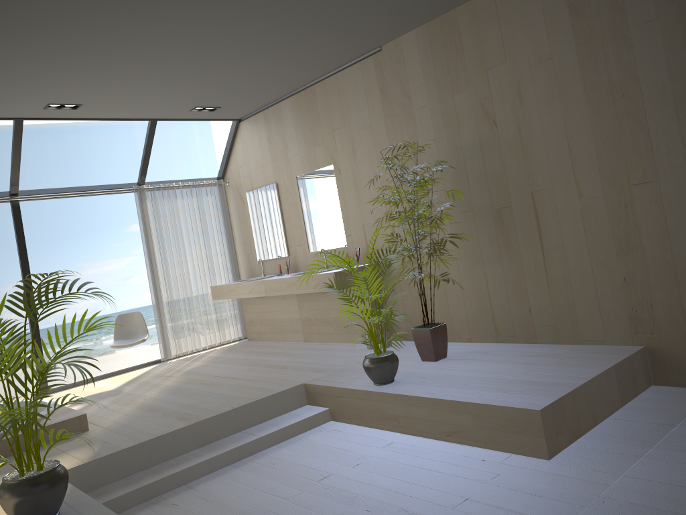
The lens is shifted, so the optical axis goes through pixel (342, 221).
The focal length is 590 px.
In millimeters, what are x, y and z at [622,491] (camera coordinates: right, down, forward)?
(1242, 1200, 2639)

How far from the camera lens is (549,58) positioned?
428cm

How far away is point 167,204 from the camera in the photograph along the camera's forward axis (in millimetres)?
7191

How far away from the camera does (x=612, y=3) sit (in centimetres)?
391

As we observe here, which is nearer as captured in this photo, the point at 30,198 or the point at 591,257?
the point at 591,257

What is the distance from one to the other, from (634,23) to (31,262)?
15509 millimetres

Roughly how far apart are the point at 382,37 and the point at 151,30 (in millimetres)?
2005

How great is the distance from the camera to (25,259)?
621 cm

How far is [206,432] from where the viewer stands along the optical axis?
408cm

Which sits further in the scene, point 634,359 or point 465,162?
point 465,162

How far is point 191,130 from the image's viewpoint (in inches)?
695

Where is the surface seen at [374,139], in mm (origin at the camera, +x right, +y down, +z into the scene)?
(305, -785, 5680)

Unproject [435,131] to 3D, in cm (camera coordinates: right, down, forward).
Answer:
(80, -78, 512)

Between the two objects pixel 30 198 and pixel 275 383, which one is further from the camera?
pixel 30 198

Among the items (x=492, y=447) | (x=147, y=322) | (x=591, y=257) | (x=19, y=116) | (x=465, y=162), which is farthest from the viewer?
(x=147, y=322)

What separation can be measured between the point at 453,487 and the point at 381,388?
116 cm

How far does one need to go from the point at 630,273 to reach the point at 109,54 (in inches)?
162

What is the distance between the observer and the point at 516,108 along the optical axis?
4.52 metres

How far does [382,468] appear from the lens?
337 cm

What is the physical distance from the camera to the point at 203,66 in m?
5.19

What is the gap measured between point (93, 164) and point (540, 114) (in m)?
14.7

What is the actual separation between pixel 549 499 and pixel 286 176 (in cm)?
475

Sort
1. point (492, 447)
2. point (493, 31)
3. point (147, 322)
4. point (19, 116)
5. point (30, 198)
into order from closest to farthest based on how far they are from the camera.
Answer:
point (492, 447)
point (493, 31)
point (19, 116)
point (30, 198)
point (147, 322)
